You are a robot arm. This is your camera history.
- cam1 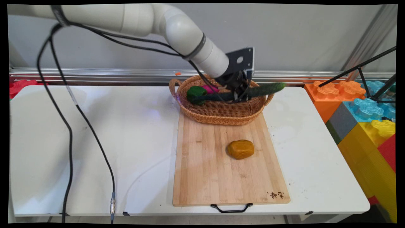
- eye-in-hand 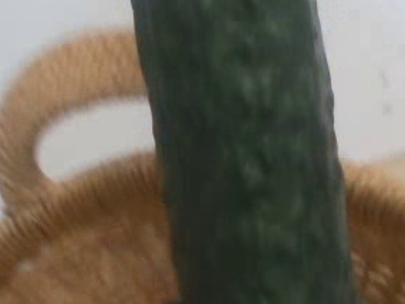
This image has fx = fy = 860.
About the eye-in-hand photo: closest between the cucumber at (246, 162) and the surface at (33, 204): The cucumber at (246, 162).
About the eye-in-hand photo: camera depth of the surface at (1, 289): 32.2 cm.
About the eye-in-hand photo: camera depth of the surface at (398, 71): 37.7 cm.
